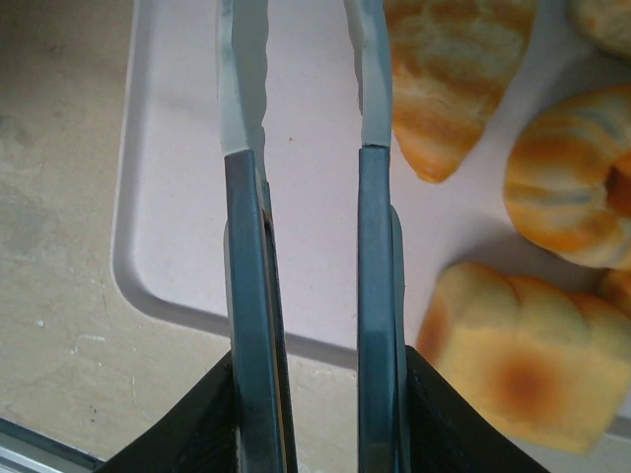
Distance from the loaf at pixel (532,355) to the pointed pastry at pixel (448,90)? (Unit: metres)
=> Approximately 0.130 m
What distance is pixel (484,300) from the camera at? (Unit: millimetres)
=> Approximately 182 mm
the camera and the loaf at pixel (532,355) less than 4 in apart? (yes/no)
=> No
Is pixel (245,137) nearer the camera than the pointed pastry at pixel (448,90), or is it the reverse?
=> Pixel (245,137)
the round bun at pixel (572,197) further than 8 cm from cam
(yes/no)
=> Yes
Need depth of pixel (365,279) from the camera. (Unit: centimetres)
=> Approximately 8.0 cm
